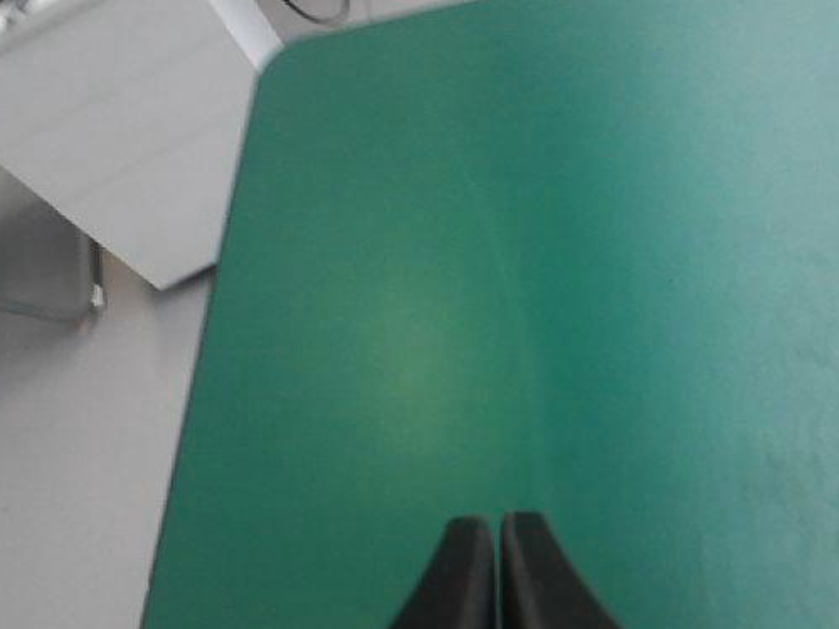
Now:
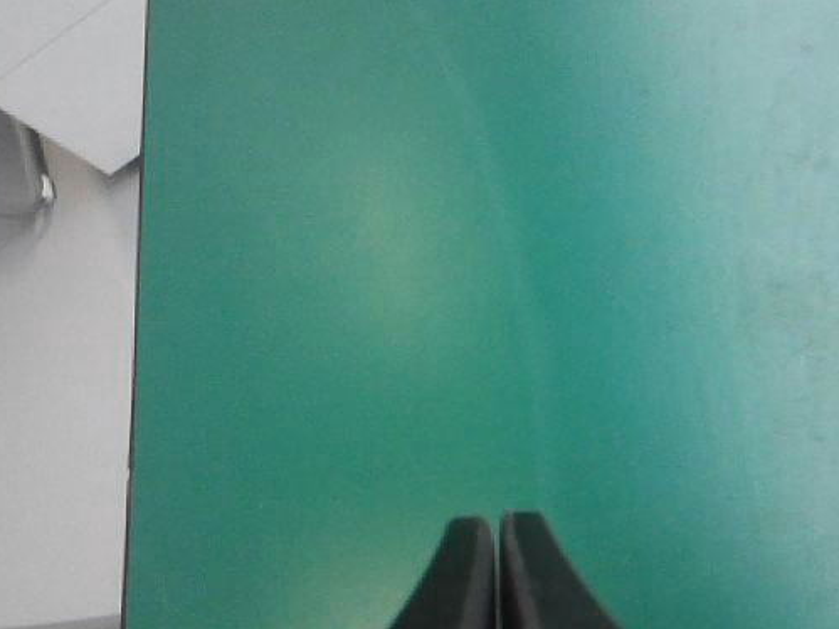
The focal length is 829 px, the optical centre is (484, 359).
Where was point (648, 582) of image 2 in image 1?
out of view
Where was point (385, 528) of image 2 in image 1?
out of view
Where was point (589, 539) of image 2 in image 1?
out of view
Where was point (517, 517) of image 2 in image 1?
on the gripper
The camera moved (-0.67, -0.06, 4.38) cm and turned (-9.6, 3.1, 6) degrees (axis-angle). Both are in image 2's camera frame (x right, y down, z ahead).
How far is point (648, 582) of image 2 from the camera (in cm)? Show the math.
Match in image 1: out of view, so can't triangulate
Depth by eye ~ 30.5 cm
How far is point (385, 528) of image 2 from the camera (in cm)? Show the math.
Match in image 1: out of view, so can't triangulate
Depth by eye ~ 33.7 cm
